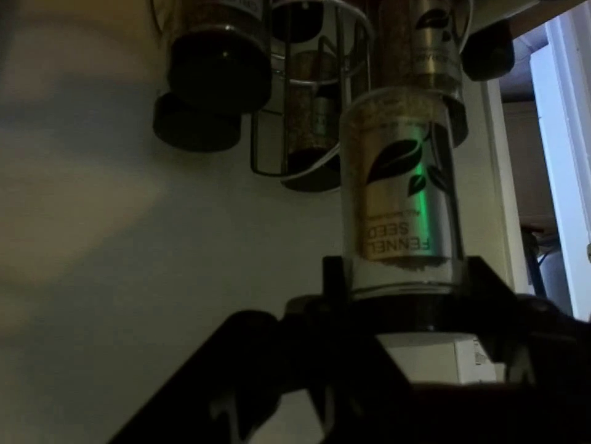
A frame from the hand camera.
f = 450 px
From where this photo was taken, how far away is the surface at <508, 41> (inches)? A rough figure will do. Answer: 18
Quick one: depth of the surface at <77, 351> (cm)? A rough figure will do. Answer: 24
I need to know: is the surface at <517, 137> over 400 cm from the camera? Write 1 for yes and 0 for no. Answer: 0
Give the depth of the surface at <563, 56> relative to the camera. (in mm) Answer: 1311
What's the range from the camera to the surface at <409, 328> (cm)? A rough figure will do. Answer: 13
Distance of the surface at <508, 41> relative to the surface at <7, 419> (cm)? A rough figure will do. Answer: 51
